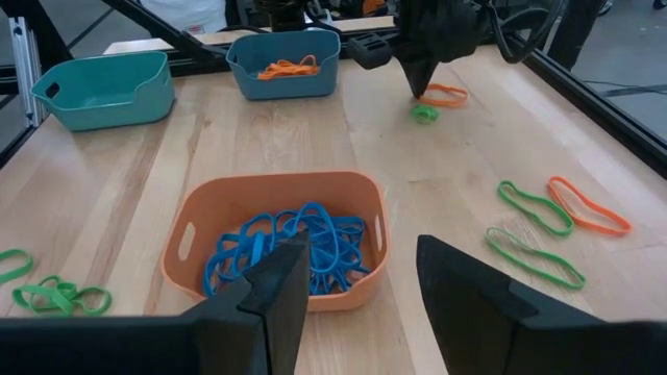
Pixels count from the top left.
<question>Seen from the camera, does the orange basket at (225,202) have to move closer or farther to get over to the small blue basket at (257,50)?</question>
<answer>farther</answer>
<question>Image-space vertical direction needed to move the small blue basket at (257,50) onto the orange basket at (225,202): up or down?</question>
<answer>down</answer>
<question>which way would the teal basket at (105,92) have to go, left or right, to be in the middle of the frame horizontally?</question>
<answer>right</answer>
